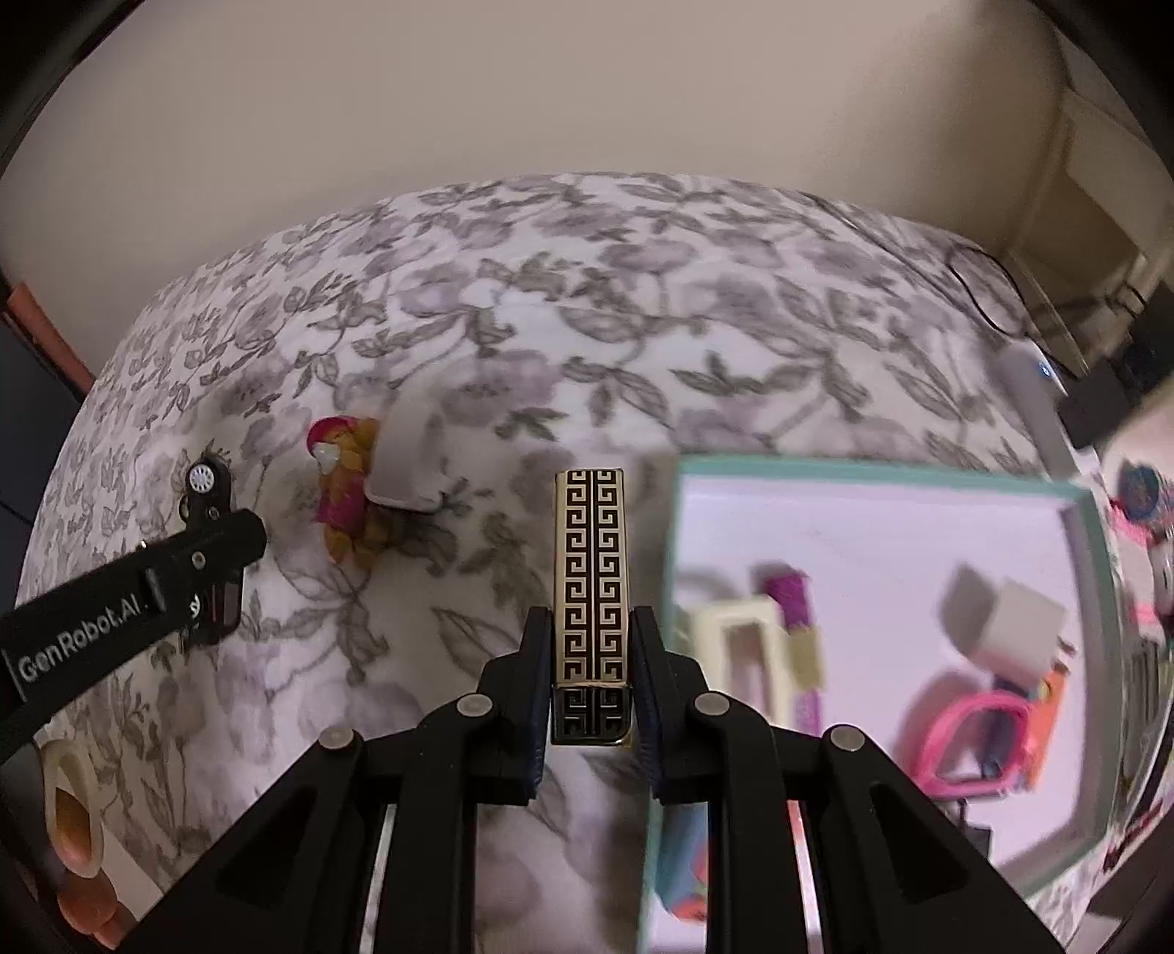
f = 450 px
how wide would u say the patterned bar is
Around 1.9 cm

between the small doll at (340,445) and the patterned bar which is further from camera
The small doll

